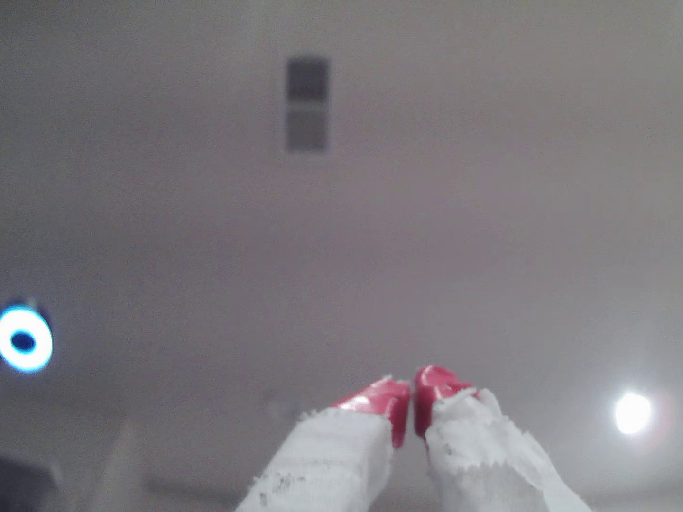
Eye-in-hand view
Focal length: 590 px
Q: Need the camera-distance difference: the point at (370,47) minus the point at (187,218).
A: Approx. -17.3 cm
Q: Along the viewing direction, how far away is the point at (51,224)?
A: Approx. 116.1 cm
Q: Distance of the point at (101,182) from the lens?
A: Approx. 110.7 cm
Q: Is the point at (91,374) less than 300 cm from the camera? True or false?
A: True
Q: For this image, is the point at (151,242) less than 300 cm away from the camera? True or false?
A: True
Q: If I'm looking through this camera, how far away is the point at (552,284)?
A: Approx. 110.0 cm
